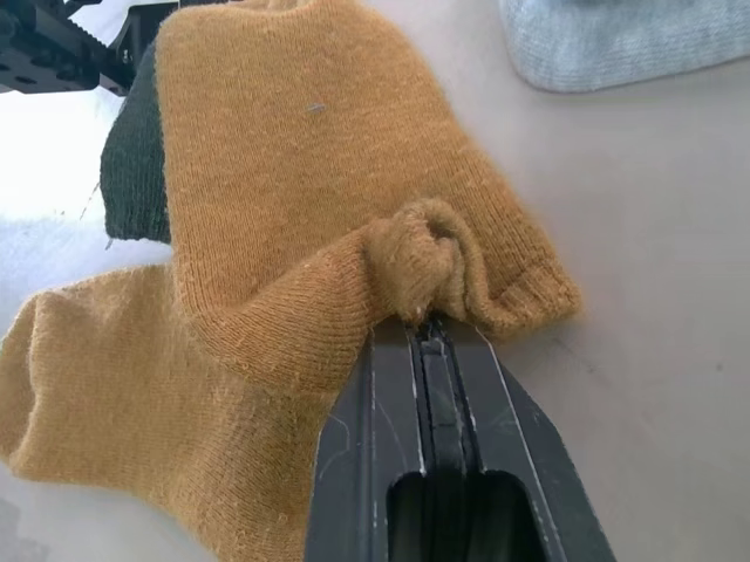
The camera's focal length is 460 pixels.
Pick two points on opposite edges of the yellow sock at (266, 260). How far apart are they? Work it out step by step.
Real size ~ 16.1 cm
Endpoints: (28, 478), (444, 98)
Size in pixels = sqrt((444 - 28)**2 + (478 - 98)**2) = 563 px
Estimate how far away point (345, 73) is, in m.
0.120
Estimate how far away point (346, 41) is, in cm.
12.2
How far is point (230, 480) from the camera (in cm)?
9.9
